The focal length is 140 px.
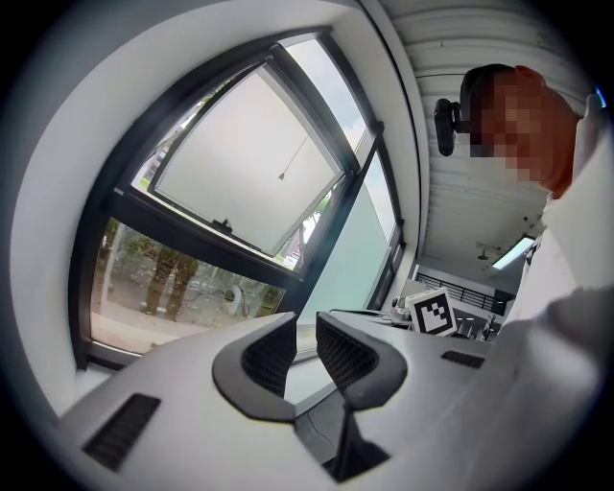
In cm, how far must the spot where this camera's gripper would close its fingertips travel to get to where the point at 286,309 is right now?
75.7

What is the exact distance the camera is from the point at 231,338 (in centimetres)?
6.2

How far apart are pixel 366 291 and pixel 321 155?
182.0 centimetres

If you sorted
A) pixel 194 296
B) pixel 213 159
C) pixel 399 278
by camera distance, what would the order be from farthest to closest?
pixel 399 278, pixel 194 296, pixel 213 159

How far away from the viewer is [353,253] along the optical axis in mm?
1359

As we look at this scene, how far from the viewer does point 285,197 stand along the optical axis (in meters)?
0.86

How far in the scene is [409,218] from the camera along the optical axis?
2.13 m

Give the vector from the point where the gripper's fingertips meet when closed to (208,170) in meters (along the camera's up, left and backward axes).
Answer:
(0.402, 0.467, -0.459)

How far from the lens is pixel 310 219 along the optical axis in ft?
3.17

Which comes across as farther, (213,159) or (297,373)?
(297,373)

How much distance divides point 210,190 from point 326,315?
77.7cm

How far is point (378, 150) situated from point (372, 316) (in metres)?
1.67

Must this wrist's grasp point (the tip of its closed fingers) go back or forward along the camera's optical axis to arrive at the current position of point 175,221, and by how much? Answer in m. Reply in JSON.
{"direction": "forward", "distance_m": 0.229}

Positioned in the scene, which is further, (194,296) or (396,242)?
(396,242)

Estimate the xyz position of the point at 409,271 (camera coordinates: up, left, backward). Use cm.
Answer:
(-60.5, -219.9, -265.5)

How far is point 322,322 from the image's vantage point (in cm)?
9.3

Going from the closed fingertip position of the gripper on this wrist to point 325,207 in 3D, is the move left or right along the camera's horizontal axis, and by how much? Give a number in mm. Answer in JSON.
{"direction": "right", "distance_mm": 128}

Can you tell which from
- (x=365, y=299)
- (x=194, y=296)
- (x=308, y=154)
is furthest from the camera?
(x=365, y=299)

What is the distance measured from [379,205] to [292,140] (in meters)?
1.39

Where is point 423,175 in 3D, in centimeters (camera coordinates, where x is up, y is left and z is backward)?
(83.4, -143.7, -137.4)

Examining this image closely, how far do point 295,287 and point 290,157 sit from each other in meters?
0.73

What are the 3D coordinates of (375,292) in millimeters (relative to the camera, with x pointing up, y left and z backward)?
(-753, -1084, -2045)

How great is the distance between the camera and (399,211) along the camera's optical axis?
2.12 meters

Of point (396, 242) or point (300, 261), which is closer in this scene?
point (300, 261)

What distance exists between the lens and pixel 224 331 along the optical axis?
2.65 inches

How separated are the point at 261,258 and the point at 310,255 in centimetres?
30.8

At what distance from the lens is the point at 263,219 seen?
84.8 centimetres
